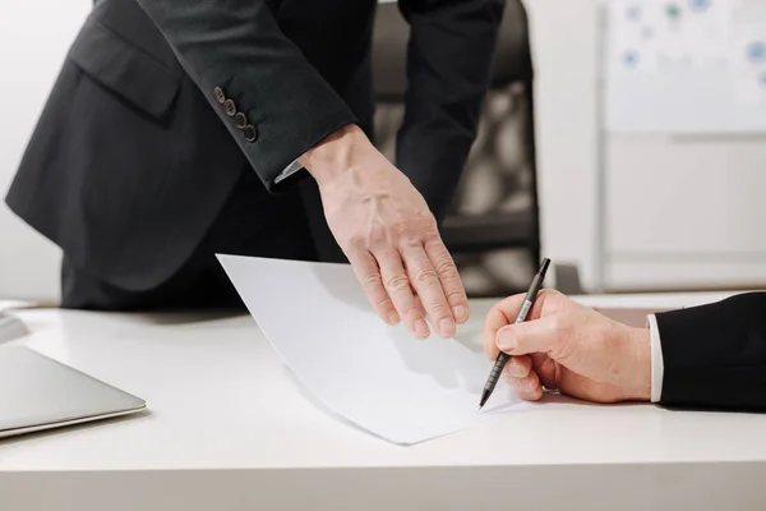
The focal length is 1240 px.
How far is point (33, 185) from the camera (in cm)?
152.5
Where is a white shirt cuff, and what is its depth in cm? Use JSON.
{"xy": [655, 359], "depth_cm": 108.2}
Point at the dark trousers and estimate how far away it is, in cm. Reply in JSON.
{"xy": [202, 266], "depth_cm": 159.1}
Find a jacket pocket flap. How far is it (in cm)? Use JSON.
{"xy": [124, 68], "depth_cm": 149.4}
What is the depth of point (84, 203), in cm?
150.8
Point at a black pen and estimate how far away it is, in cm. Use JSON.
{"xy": [518, 320], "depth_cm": 113.4}
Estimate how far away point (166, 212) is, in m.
1.51
